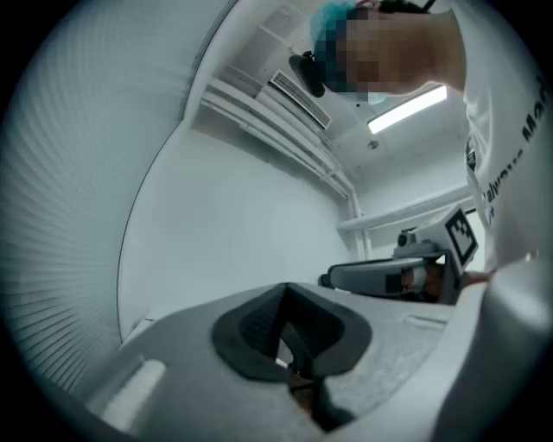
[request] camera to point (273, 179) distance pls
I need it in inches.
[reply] Around 72.7 inches.
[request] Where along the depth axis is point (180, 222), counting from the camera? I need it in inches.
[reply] Its depth is about 36.4 inches.
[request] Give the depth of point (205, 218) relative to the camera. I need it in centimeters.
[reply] Roughly 109.0 centimeters from the viewpoint.
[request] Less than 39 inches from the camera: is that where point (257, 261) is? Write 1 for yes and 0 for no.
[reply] 0
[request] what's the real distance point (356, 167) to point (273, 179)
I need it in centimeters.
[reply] I'd say 241.3 centimeters.
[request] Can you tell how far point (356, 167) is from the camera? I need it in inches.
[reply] Around 114.4 inches.
